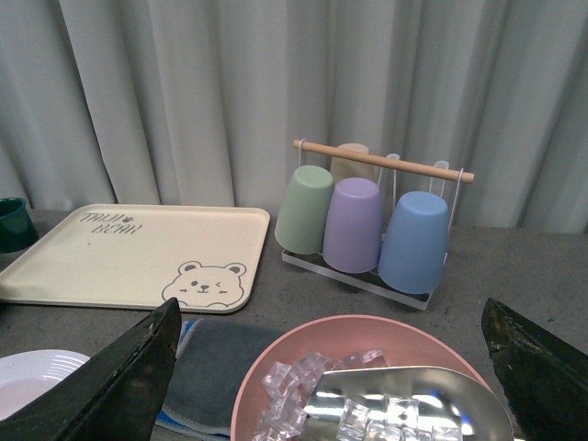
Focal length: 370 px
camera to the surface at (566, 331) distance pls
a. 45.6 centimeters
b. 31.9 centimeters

a.

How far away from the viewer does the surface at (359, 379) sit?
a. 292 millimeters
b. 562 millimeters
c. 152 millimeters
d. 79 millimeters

a.

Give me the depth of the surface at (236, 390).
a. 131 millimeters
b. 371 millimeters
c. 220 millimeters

b.

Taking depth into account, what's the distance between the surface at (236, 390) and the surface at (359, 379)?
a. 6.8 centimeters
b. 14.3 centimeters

b.

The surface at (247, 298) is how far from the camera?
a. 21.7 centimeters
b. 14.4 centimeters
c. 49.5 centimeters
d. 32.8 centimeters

c.

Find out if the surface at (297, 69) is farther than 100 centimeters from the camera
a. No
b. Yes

a.

